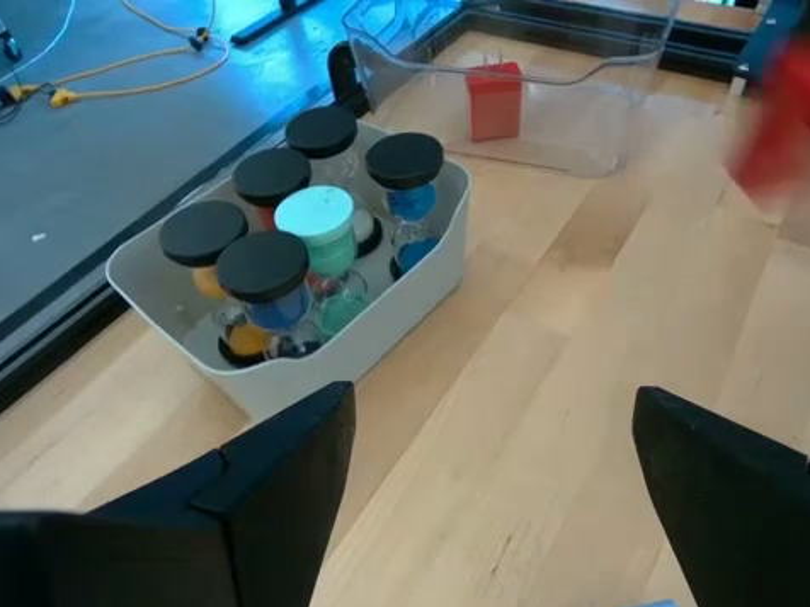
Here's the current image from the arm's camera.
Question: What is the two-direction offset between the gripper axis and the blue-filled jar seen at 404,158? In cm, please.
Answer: Left: 3.3 centimetres; up: 2.9 centimetres.

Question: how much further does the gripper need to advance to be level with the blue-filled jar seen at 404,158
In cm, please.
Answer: 24.1 centimetres.

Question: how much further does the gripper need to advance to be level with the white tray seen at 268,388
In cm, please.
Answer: 15.3 centimetres.

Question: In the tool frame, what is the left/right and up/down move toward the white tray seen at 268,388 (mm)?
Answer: Left: 99 millimetres; down: 77 millimetres.

